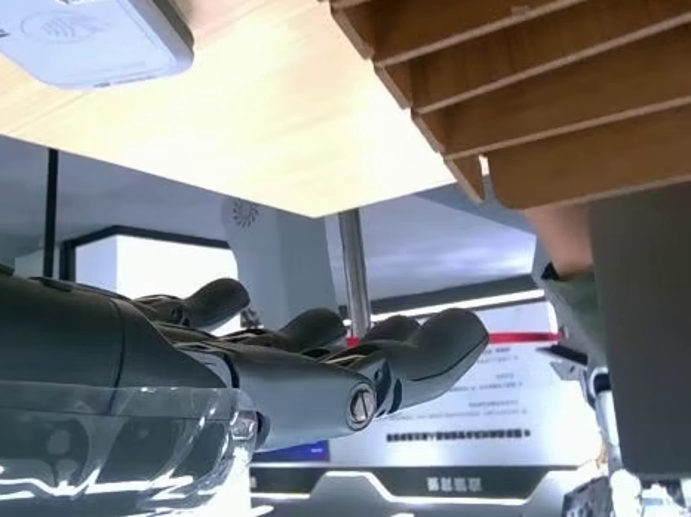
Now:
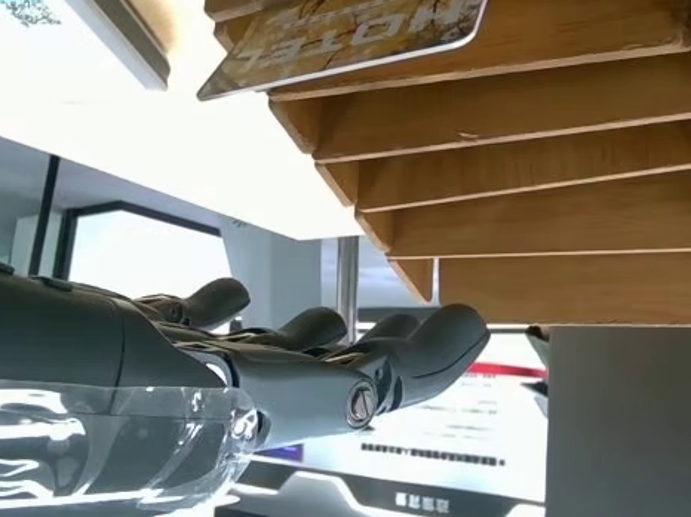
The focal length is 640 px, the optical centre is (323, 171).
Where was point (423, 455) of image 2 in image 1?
[448, 437]
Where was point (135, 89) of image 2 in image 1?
[163, 62]
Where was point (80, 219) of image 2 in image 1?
[78, 249]
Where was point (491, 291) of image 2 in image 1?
[539, 175]
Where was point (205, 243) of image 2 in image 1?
[211, 257]
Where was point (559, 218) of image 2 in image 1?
[601, 87]
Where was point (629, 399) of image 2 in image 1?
[676, 267]
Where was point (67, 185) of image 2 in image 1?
[65, 217]
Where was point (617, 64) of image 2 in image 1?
out of view
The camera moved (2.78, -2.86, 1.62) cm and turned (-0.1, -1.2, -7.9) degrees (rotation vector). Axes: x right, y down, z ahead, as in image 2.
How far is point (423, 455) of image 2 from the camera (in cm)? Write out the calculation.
Same point in image 1: (448, 437)
Lens distortion: small
Corrected for the turn = (448, 437) rotated by (0.1, 1.2, 7.9) degrees = (424, 452)
Disparity in y = 452 − 455 = -3 px, too small to triangulate
Depth by eye ≈ 716.4 cm
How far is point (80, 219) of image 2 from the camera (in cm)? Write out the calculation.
Same point in image 1: (78, 249)
Lens distortion: small
Corrected for the turn = (78, 249) rotated by (0.1, 1.2, 7.9) degrees = (85, 214)
Disparity in x = 85 − 80 = 5 px, too small to triangulate
Depth by eye ≈ 380.9 cm
